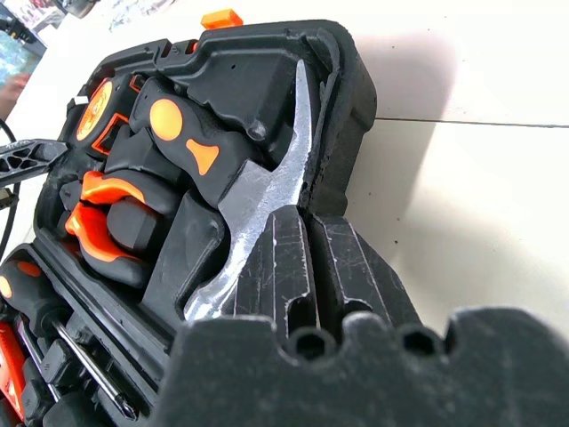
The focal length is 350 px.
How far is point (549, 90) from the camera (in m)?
0.118
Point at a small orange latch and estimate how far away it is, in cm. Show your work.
Pixel: (226, 18)
Opposite edges: (201, 21), (239, 16)
Apparent size = sqrt((239 - 201)^2 + (21 - 16)^2) = 38 px
True size ≈ 2.4 cm
Distance = focal length * true size / apparent size = 350 * 2.4 / 38 = 22.1 cm
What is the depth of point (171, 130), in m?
0.169
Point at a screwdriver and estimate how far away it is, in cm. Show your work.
Pixel: (192, 138)
Opposite edges: (168, 159), (209, 112)
Apparent size = sqrt((209 - 168)^2 + (159 - 112)^2) = 62 px
True size ≈ 3.0 cm
Distance = focal length * true size / apparent size = 350 * 3.0 / 62 = 16.9 cm
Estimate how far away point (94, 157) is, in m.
0.233
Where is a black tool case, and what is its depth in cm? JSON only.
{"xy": [237, 71], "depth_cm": 16.0}
